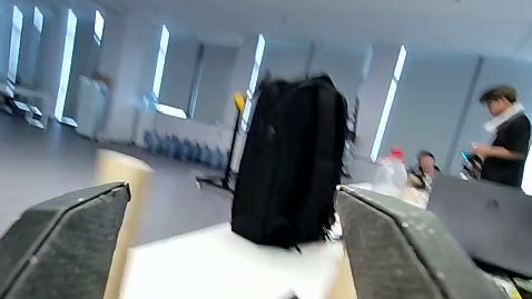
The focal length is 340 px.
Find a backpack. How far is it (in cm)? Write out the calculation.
Position in the image: (283, 218)
Opposite edges: (278, 244), (304, 81)
Size in the image = √((304 - 278)² + (244 - 81)²) = 165 px
Real size ≈ 40.4 cm
Distance from the camera = focal length × real size / size in the image = 340 × 40.4 / 165 = 83.2 cm
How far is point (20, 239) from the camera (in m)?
0.06
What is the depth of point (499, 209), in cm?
101.9
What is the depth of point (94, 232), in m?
0.08
